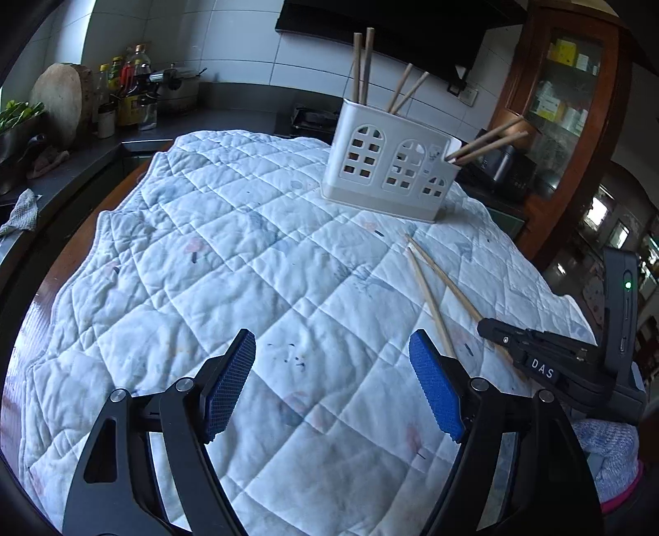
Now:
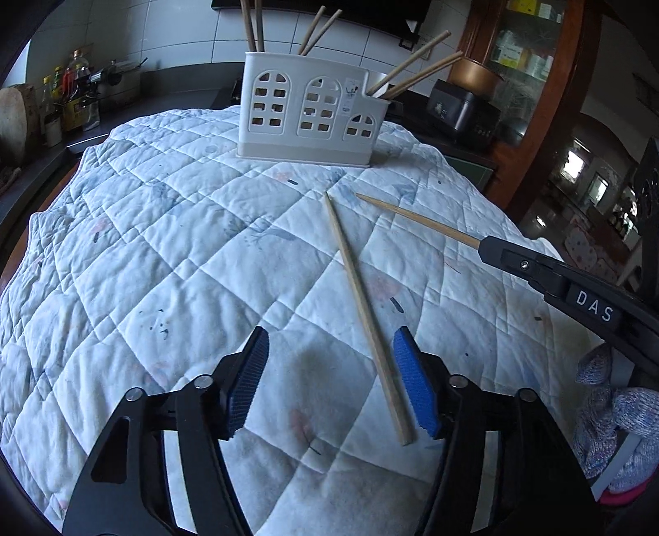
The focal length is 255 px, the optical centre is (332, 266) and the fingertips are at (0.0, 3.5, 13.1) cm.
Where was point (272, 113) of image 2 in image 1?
[364, 165]
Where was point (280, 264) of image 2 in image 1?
[387, 312]
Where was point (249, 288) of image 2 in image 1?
[368, 330]
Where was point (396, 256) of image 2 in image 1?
[465, 310]
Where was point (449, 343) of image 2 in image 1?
[502, 380]
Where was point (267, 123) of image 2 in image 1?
[357, 172]
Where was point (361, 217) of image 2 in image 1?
[437, 273]
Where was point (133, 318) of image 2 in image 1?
[262, 349]
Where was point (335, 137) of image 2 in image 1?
[413, 194]
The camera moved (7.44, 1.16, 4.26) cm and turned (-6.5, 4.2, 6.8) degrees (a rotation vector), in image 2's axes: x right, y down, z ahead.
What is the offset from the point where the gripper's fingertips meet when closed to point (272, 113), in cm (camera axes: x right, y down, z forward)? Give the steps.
In image 1: (364, 165)
Lens distortion: too large to triangulate
Depth by eye ≈ 26.1 cm
Right of the camera ≈ -7.3 cm
Down from the camera ≈ -18.5 cm
From the fingertips = (right, down, depth) - fingertips = (-7.3, -18.5, 26.1) - (0.0, 3.5, 13.1) = (-7.3, -22.0, 13.0) cm
Between the fingers? no
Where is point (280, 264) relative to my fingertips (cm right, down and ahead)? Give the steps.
In image 1: (387, 312)
Lens distortion: small
Corrected for the turn = (387, 312) rotated by (6.5, -4.2, -6.8) degrees = (370, 277)
Parallax in x = 370 - 280 = 90 px
Pixels from centre = 370 - 332 = 38 px
Depth = (focal length * move right - pixels from centre * move ahead) / parallax = (255 * 7.44 - 38 * 4.26) / 90 = (1897.2 - 161.88) / 90 = 1735.32 / 90 = 19.3 cm
Right of the camera = (x - centre x) * depth / focal length = (280 - 332) * 19.3 / 255 = -3.9 cm
Down from the camera = (y - centre y) * depth / focal length = (264 - 266) * 19.3 / 255 = -0.2 cm
From the fingertips = (right, down, depth) - fingertips = (-3.9, -0.2, 19.3) - (0.0, 3.5, 13.1) = (-3.9, -3.7, 6.2) cm
Between the fingers? no
